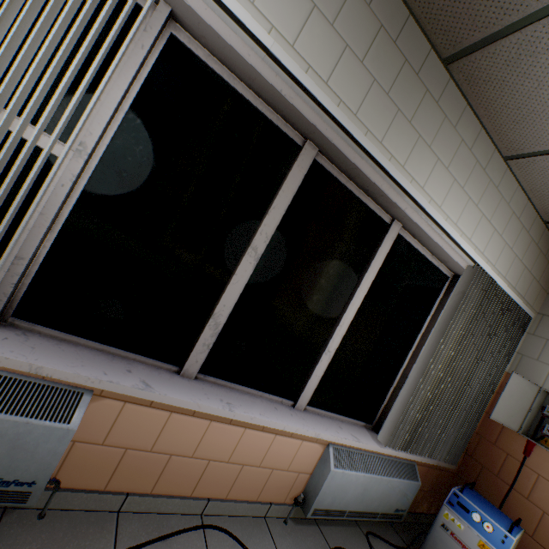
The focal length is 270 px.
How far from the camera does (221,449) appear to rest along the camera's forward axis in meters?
1.71

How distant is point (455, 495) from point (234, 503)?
185 cm

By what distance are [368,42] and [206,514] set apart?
3.01 m

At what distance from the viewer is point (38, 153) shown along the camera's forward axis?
46.3 inches

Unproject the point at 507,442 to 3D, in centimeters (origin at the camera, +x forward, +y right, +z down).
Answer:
(281, 239, 172)

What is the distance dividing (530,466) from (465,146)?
302 cm

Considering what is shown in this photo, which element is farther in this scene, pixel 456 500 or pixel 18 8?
pixel 456 500

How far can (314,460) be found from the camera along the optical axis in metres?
2.07

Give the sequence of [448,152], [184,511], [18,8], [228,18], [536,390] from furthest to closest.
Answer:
1. [536,390]
2. [448,152]
3. [184,511]
4. [228,18]
5. [18,8]

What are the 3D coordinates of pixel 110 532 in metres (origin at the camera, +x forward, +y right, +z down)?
(1.39, -0.83, 1.30)

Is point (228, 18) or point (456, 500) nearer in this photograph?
point (228, 18)

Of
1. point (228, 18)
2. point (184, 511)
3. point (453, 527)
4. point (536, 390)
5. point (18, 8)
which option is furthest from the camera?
point (536, 390)

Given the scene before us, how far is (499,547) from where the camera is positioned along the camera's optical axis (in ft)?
6.52

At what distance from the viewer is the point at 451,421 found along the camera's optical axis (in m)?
2.51

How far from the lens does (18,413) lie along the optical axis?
3.68 ft

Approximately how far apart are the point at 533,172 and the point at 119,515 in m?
3.71

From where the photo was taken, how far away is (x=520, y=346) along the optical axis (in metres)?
3.07

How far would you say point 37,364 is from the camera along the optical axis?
114 centimetres

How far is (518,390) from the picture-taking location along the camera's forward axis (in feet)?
8.75

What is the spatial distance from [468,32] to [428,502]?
4082 millimetres

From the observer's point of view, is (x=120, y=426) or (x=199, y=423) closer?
(x=120, y=426)

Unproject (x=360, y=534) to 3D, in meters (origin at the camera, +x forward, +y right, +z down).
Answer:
(2.28, 0.72, 2.16)

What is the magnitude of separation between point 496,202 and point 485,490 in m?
2.86
